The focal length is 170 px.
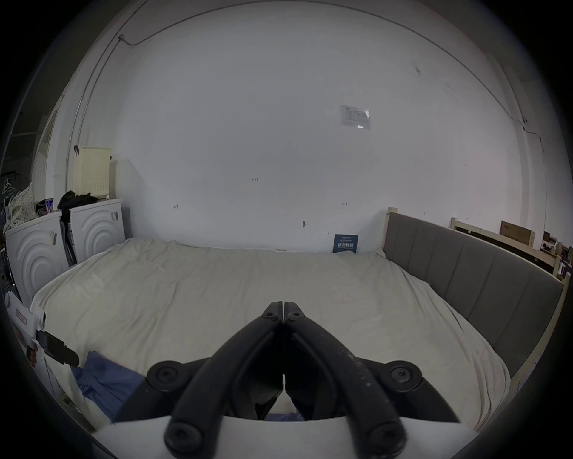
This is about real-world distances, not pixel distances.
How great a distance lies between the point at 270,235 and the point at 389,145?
1099 mm

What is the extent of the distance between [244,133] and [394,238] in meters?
1.201

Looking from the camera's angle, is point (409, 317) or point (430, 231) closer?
point (409, 317)

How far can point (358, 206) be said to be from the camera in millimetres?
1111

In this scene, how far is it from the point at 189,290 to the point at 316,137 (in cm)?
112.8

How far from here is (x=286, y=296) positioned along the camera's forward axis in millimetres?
605

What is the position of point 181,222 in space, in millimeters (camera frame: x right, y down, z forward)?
(-823, -61, 1154)

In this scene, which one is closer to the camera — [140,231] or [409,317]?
[409,317]

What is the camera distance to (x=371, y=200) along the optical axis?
1100 mm

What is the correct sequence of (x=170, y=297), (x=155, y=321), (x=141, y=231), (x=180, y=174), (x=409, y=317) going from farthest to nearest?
(x=141, y=231), (x=180, y=174), (x=170, y=297), (x=409, y=317), (x=155, y=321)

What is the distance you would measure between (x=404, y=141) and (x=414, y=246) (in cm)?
84.9

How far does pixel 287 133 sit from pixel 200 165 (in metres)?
0.657

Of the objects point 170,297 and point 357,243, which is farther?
point 357,243

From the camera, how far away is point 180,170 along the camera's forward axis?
1.069 metres

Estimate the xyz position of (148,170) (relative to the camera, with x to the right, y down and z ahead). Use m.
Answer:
(-1.175, -0.507, 1.064)

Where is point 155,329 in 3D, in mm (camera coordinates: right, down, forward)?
(-386, 292, 343)

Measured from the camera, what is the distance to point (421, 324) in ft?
1.265

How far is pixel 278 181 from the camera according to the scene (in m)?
1.086

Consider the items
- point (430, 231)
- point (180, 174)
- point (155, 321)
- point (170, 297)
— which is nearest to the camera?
point (155, 321)

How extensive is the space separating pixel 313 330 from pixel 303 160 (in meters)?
1.105

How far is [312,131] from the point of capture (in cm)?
100.5

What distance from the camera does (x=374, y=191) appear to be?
1.084 meters

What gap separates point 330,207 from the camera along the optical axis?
3.667 ft
